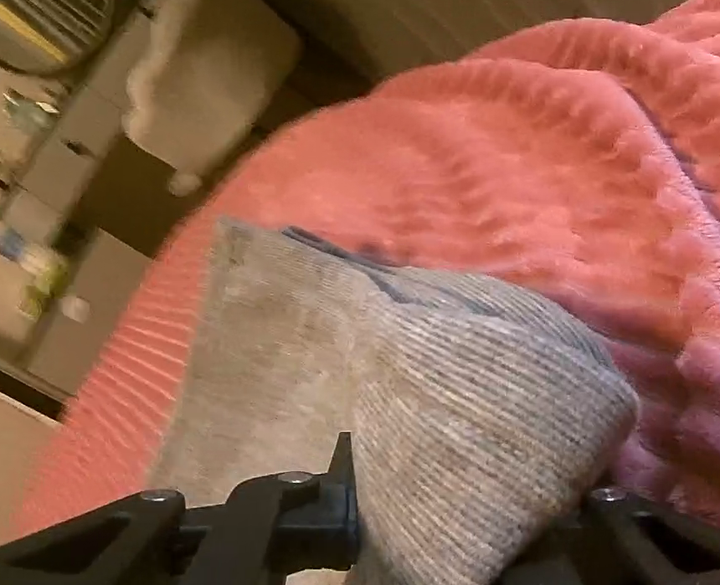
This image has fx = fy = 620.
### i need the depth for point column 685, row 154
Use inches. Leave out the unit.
6.4

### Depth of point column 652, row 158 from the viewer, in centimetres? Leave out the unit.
16.5

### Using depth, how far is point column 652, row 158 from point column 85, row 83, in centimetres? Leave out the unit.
141.6

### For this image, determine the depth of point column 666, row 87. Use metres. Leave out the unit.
0.182

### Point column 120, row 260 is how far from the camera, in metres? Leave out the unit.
1.395

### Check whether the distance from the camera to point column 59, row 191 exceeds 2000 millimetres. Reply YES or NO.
NO

